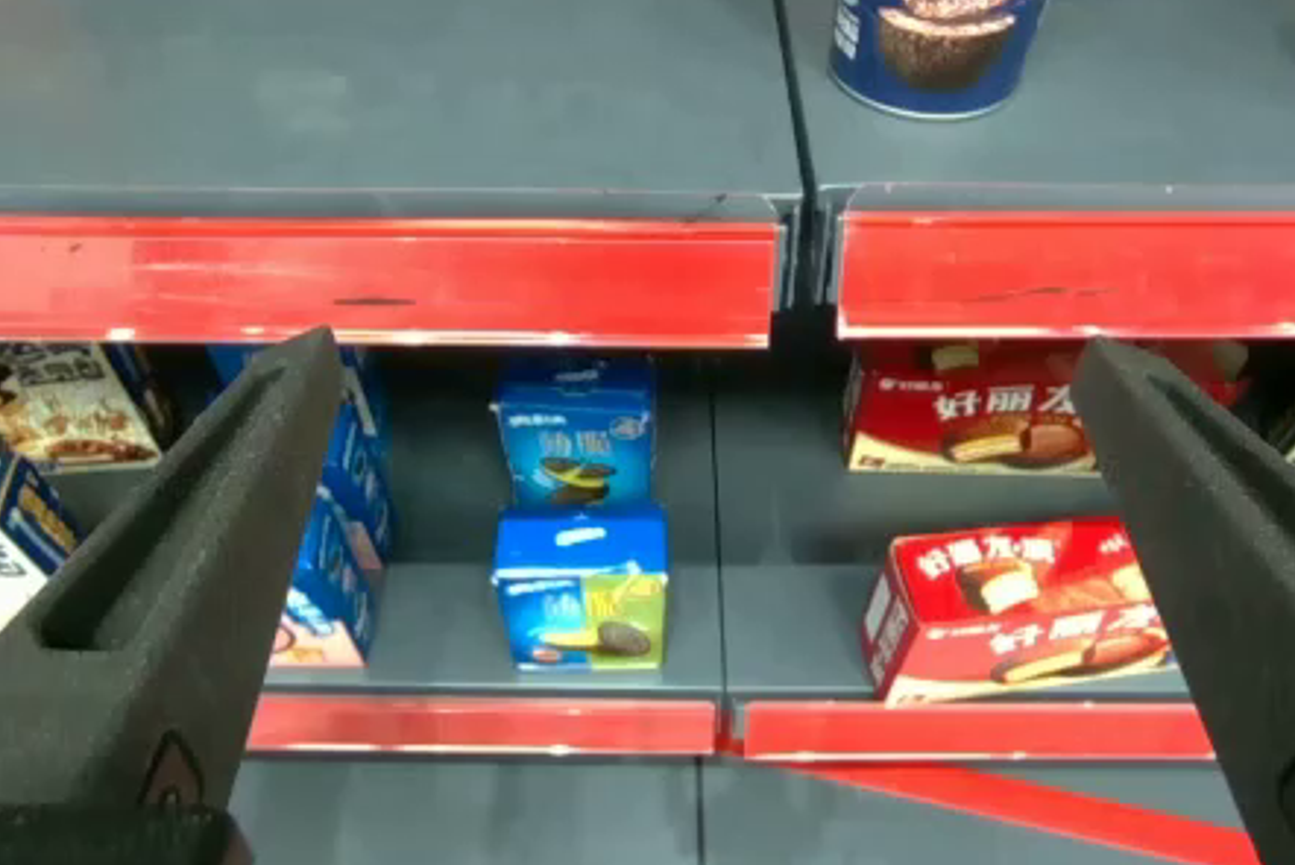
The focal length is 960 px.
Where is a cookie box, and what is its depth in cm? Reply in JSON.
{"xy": [581, 558], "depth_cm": 54.0}
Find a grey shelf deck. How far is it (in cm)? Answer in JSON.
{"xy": [133, 39], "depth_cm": 35.8}
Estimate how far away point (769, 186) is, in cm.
32.0
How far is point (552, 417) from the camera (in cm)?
57.4
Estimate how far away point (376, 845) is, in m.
0.819
